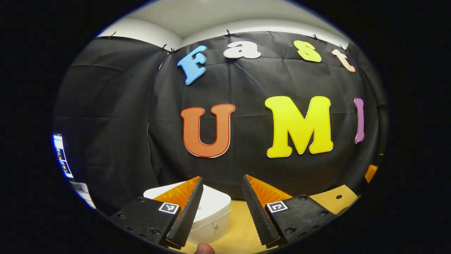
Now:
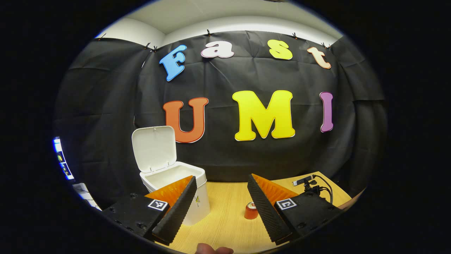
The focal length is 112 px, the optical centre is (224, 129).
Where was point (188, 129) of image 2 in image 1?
[210, 141]
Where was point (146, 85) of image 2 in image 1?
[162, 89]
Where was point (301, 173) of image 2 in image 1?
[328, 188]
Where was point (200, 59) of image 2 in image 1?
[223, 60]
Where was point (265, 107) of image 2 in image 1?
[304, 116]
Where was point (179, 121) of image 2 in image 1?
[199, 131]
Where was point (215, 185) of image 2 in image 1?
[236, 203]
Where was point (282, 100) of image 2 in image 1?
[321, 107]
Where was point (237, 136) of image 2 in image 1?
[270, 152]
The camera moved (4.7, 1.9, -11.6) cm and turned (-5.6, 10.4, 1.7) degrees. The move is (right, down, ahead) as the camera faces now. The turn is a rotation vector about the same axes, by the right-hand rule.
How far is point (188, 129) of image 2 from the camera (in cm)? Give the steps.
Same point in image 1: (210, 141)
Lens distortion: small
With the camera's turn undone = (210, 141) rotated by (5.6, -10.4, -1.7) degrees = (189, 131)
Disparity in y = 131 - 129 = 2 px, too small to triangulate
Estimated depth ≈ 66.9 cm
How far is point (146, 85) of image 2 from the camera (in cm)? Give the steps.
Same point in image 1: (162, 89)
Lens distortion: too large to triangulate
Estimated depth ≈ 67.0 cm
